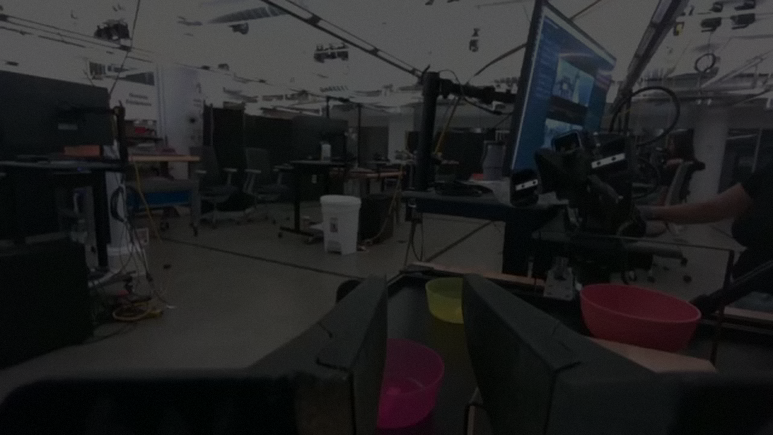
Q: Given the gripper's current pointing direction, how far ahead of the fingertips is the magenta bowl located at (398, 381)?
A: 27.9 cm or so.
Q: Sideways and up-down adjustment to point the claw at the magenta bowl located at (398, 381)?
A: Go 0.0 cm to the left and 28.5 cm down.
